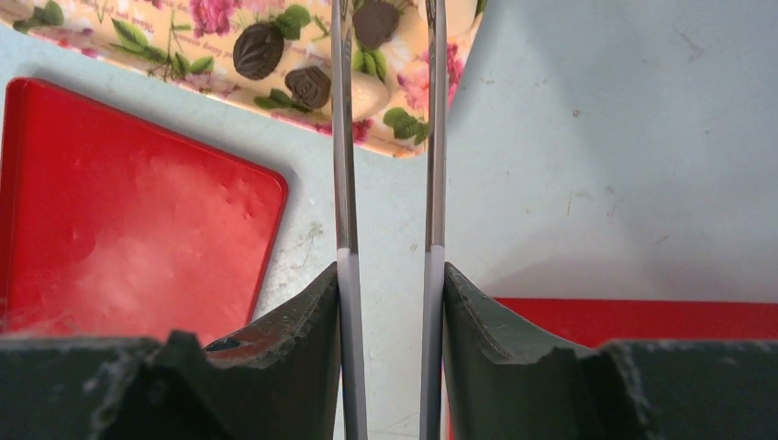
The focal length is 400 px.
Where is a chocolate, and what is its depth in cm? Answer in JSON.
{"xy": [258, 49], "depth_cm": 23.4}
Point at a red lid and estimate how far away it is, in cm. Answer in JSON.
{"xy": [141, 214], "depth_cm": 28.9}
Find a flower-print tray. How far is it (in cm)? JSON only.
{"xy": [166, 38], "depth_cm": 25.0}
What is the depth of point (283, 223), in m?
0.28
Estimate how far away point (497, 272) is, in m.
0.28
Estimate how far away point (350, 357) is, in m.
0.12
